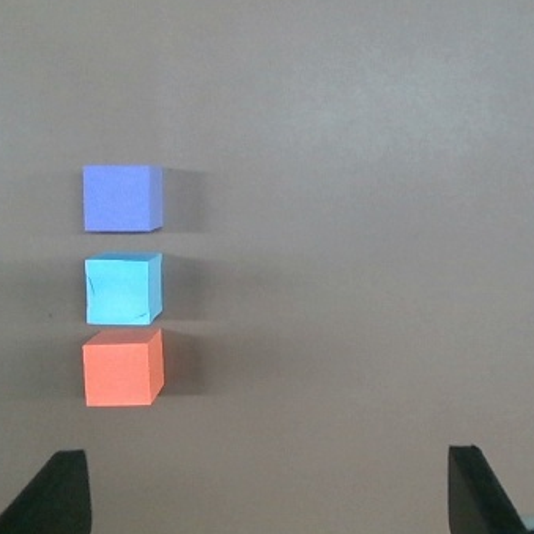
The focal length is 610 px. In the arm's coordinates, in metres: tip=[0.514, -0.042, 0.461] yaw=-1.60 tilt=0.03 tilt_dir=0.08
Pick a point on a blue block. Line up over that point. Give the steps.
Blue block: pixel (125, 281)
Going straight down, the gripper lands at: (296, 256)
Offset right in the picture ≈ -0.159 m
Offset up in the picture ≈ -0.015 m
Picture right, in the arm's axes = (cos(yaw), sin(yaw)) = (cos(-1.60), sin(-1.60)) = (-0.029, -1.000)
Picture up, in the arm's axes = (-sin(yaw), cos(yaw)) = (1.000, -0.029)
Move = offset right × picture right + offset up × picture up = -0.159 × (-0.029, -1.000) + (-0.015) × (1.000, -0.029) = (-0.010, 0.159) m
Goal = tip + move = (0.514, -0.042) + (-0.010, 0.159) = (0.504, 0.117) m
Length of the move = √((-0.010)² + 0.159²) = 0.159 m
Lined up to begin with (within 0.02 m)? 0.159 ≥ 0.02, so no
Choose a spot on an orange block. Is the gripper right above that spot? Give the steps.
Orange block: pixel (122, 359)
Going straight down, the gripper lands at: (296, 256)
Offset right in the picture ≈ -0.164 m
Offset up in the picture ≈ -0.090 m
Picture right, in the arm's axes = (cos(yaw), sin(yaw)) = (cos(-1.60), sin(-1.60)) = (-0.029, -1.000)
Picture up, in the arm's axes = (-sin(yaw), cos(yaw)) = (1.000, -0.029)
Move = offset right × picture right + offset up × picture up = -0.164 × (-0.029, -1.000) + (-0.090) × (1.000, -0.029) = (-0.085, 0.167) m
Goal = tip + move = (0.514, -0.042) + (-0.085, 0.167) = (0.429, 0.125) m
Length of the move = √((-0.085)² + 0.167²) = 0.187 m
Lined up (within 0.02 m)? 0.187 ≥ 0.02, so no
